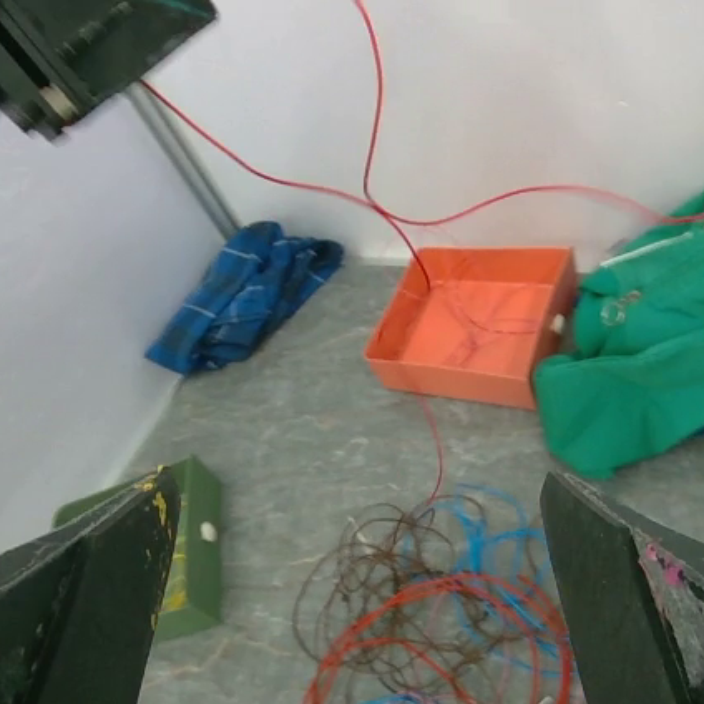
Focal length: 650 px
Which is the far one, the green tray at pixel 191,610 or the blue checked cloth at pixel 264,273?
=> The blue checked cloth.
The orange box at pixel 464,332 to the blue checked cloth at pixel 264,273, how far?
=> 0.307 m.
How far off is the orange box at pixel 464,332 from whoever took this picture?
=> 0.781 m.
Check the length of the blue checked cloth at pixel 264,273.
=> 0.263 m.
